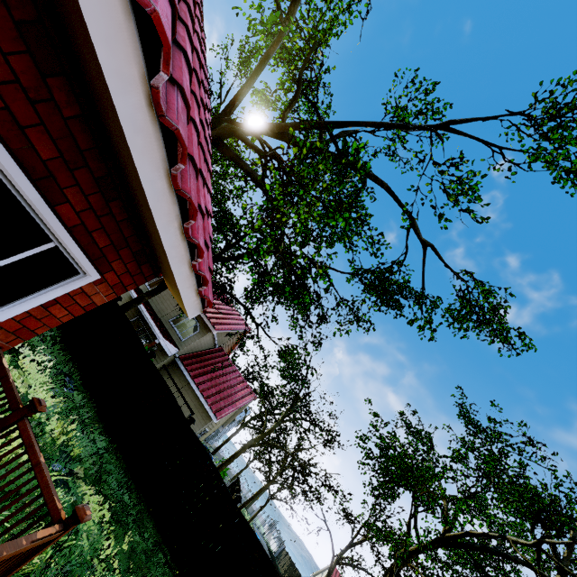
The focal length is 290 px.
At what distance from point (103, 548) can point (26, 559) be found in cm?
495

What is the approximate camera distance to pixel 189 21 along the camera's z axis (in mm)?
2730

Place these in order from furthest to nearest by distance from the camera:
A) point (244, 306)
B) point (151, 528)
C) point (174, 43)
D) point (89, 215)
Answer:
point (244, 306), point (151, 528), point (89, 215), point (174, 43)

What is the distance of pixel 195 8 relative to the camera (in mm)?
3174

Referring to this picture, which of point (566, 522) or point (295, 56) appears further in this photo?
point (566, 522)

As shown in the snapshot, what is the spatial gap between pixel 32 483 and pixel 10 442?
3.07 metres

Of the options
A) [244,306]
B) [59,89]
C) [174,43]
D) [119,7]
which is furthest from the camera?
[244,306]

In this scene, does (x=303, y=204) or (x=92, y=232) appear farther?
(x=303, y=204)

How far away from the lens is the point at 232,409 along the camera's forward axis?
20.3 meters

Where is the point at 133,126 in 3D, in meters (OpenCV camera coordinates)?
(-0.90, -0.95, 1.69)

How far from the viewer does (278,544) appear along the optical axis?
2077 inches

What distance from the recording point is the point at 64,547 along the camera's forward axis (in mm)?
4535

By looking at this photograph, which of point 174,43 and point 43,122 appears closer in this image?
point 43,122

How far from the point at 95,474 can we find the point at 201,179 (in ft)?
27.5

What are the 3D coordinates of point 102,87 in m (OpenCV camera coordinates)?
(-1.02, -1.09, 1.57)

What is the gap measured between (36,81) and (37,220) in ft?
3.45

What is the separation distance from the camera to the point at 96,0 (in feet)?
4.02

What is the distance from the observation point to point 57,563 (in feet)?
15.1

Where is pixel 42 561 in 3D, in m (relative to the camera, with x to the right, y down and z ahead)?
(-3.63, 4.03, 4.27)

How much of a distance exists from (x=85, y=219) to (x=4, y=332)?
1.53 m

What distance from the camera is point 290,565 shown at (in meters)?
44.4

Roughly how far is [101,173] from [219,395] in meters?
20.2

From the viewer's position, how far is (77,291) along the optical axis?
313 centimetres
